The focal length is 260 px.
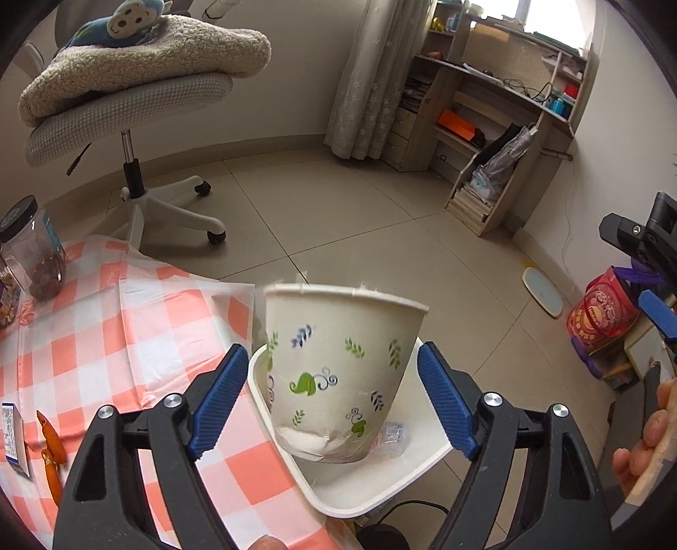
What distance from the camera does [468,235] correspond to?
43.29 inches

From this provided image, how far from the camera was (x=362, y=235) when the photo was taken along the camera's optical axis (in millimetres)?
928

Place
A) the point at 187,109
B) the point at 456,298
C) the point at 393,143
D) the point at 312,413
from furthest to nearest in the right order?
the point at 393,143 > the point at 456,298 > the point at 187,109 > the point at 312,413

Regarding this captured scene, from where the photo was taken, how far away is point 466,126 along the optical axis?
3.634ft

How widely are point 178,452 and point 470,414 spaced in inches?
3.36

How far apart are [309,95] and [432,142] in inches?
30.77

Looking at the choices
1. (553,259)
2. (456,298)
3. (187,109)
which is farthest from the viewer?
(553,259)

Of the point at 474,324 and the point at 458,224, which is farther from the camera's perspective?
the point at 458,224

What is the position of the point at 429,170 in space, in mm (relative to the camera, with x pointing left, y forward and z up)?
(-646, 1554, 733)

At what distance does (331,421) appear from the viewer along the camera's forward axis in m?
0.103

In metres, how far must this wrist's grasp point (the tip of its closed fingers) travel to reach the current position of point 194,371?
0.215

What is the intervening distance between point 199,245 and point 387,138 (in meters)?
1.183

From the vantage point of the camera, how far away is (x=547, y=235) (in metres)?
1.002

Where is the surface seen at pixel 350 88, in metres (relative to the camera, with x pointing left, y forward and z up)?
(-0.081, 0.993, 0.911)

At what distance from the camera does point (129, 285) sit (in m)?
0.299

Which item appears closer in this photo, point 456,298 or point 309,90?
point 456,298

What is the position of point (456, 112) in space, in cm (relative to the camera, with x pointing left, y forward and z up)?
(-74.7, 120.6, 101.4)

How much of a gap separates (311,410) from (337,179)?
1195mm

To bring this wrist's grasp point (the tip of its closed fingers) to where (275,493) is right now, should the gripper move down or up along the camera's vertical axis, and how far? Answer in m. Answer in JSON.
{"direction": "down", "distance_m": 0.177}

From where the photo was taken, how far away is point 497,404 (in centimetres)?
6.5

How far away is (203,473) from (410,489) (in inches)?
17.95

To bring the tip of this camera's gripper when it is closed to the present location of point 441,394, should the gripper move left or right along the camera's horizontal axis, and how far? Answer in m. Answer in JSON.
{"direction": "right", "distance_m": 0.041}

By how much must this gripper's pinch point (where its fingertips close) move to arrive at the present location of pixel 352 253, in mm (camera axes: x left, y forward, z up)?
(-63, 722, 123)

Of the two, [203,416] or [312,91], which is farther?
[312,91]

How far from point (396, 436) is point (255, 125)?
137.6 cm

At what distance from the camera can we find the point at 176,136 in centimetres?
91.2

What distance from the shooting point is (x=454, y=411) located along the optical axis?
0.074 m
